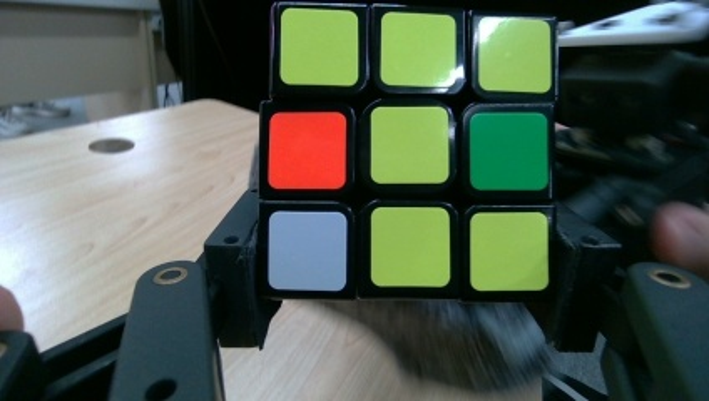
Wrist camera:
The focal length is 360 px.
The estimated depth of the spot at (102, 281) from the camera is 26.0 cm.
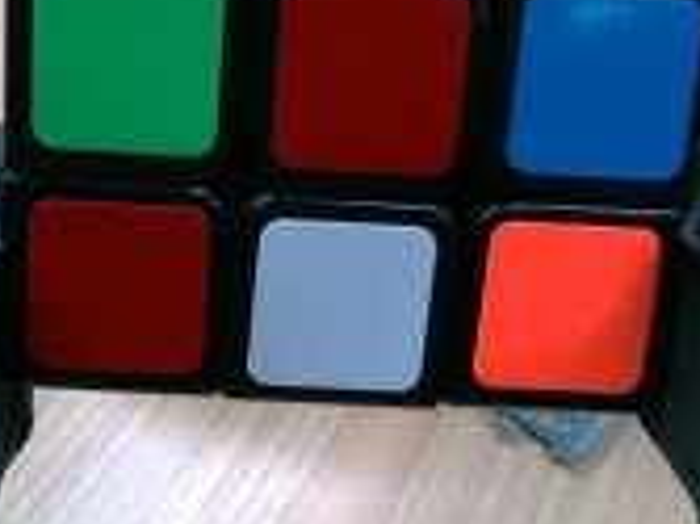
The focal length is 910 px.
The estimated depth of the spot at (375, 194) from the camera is 8.4 cm.
